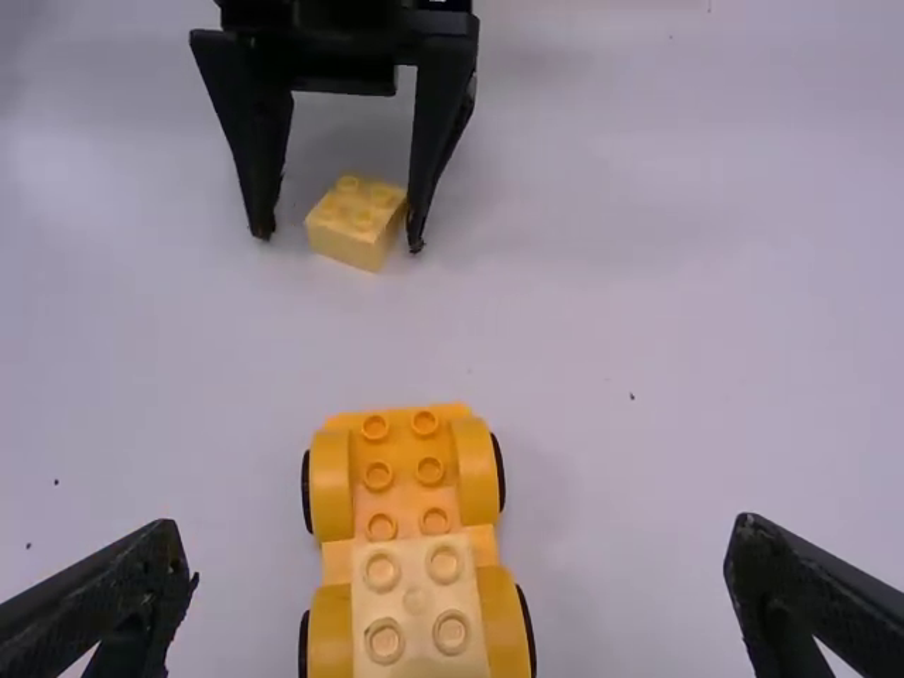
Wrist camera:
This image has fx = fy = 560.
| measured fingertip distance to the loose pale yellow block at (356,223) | 0.17 metres |
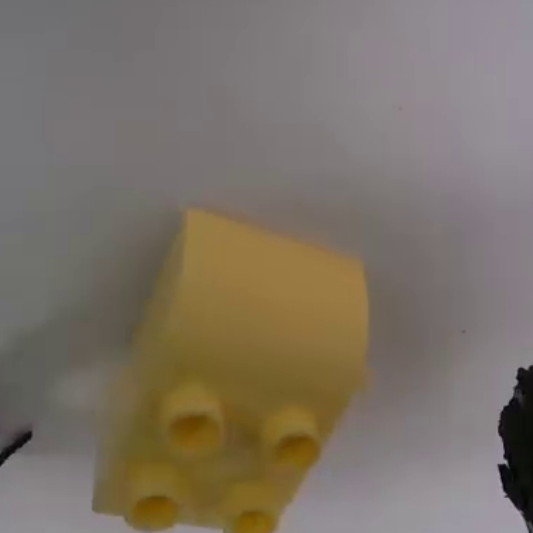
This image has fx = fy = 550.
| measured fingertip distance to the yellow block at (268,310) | 0.03 metres |
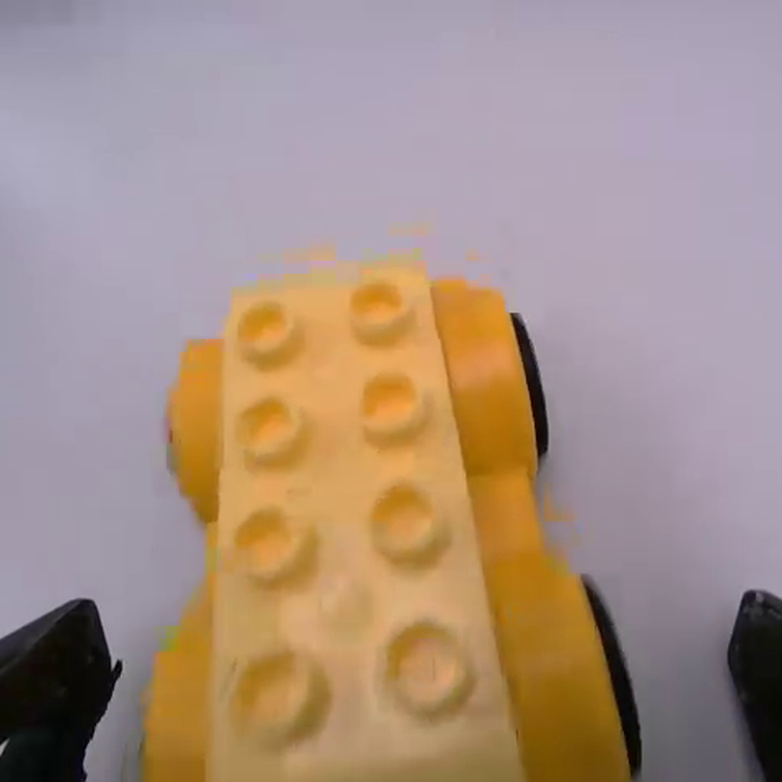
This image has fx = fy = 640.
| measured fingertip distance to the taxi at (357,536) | 0.03 metres |
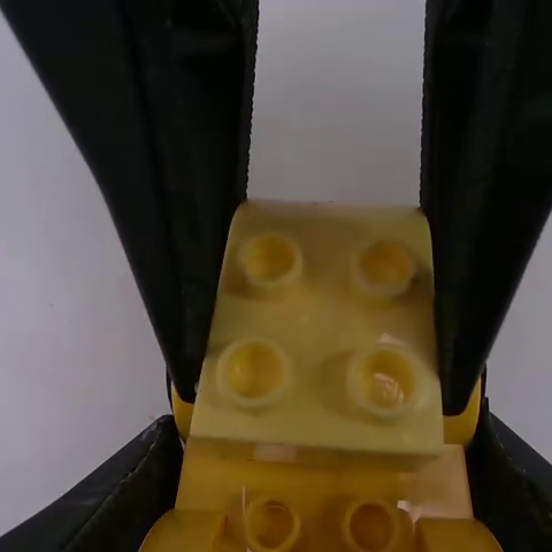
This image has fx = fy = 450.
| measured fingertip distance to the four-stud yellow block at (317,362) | 0.04 metres |
